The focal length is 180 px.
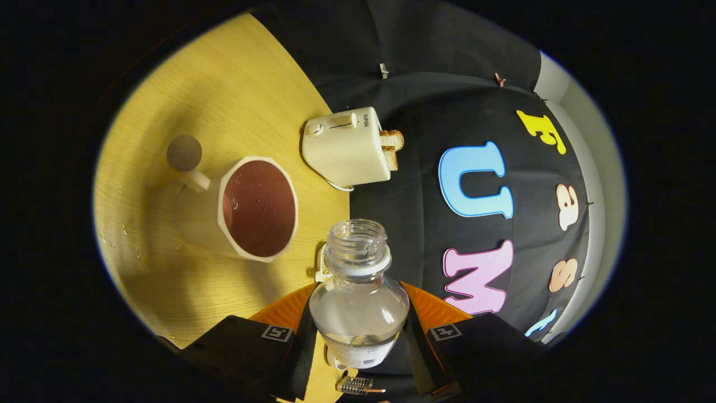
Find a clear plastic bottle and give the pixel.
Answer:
(358, 302)

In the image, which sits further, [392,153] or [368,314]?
[392,153]

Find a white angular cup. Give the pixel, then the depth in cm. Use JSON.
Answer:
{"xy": [246, 210], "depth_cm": 16.5}

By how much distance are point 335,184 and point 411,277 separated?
427mm

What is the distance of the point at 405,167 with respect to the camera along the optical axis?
0.645m

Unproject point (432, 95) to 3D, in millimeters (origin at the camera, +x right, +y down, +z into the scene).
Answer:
(355, -652, 703)

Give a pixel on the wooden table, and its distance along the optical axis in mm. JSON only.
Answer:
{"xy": [235, 95], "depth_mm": 171}

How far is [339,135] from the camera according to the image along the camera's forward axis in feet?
1.075

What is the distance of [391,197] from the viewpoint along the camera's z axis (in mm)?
635

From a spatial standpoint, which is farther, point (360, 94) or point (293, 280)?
point (360, 94)

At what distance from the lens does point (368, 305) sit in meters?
0.089

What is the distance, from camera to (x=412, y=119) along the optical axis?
0.685 metres

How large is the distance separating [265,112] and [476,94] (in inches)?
39.18

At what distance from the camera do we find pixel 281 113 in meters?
0.304

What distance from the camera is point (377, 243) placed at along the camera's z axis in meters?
0.089

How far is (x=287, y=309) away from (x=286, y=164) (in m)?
0.298

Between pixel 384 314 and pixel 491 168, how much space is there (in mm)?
719

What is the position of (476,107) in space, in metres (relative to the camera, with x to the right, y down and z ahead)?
(0.548, -0.556, 0.618)

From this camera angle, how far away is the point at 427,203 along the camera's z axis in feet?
1.974

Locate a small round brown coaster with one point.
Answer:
(184, 153)

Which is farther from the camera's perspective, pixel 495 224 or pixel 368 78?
pixel 368 78

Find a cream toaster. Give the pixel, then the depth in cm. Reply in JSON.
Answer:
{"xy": [344, 148], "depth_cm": 33.5}
